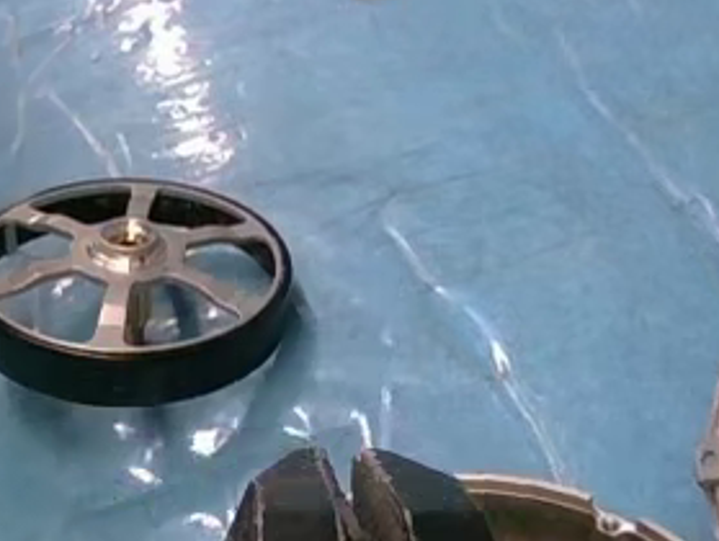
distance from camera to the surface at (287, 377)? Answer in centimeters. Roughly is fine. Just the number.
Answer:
25
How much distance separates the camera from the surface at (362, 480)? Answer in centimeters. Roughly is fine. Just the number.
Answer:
9
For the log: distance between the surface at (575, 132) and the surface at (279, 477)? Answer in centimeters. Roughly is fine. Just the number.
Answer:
25
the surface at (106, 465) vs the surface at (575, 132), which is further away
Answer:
surface at (575, 132)
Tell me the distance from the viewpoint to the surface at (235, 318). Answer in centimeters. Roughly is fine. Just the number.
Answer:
24
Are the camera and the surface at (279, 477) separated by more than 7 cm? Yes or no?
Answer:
yes
